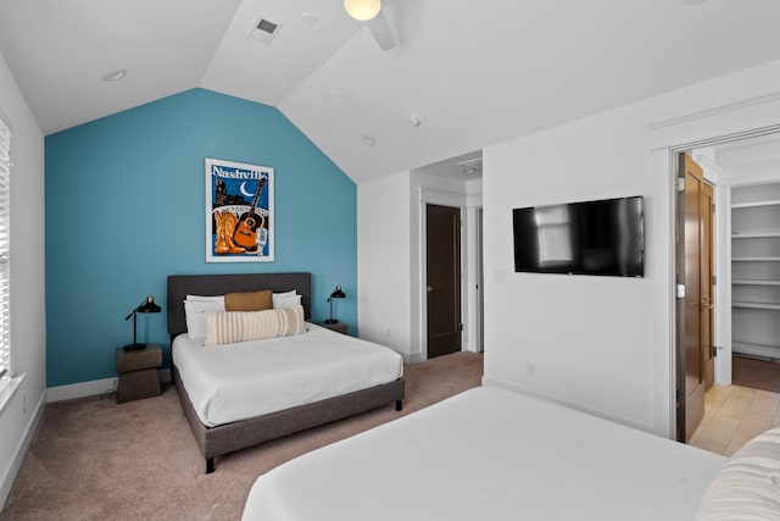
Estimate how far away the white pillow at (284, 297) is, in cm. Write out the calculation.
Edge pixels: (272, 301), (300, 297)
Real span ≈ 34.0 cm
Span in the image = √((300 - 272)² + (301 - 297)²) = 28 px
Focal length ≈ 380 px
Distance from the camera = focal length × real span / span in the image = 380 × 34.0 / 28 = 461.4 cm
